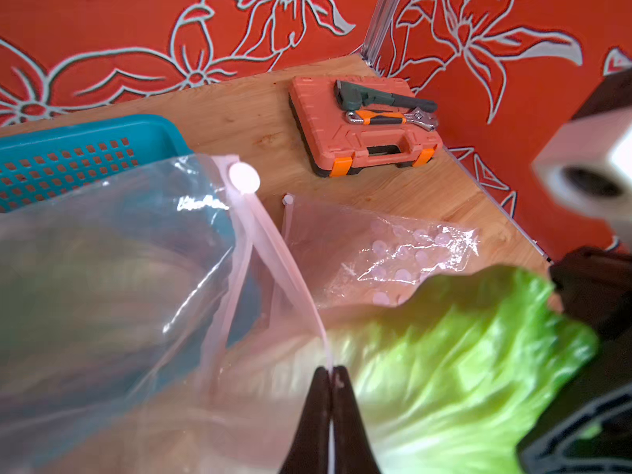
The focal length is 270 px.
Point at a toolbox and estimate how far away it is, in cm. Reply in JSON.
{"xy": [362, 134], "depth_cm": 46.4}
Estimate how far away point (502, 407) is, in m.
0.10
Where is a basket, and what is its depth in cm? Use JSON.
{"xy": [50, 140], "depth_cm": 25.8}
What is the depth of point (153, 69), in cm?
43.2
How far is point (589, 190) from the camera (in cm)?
10.4
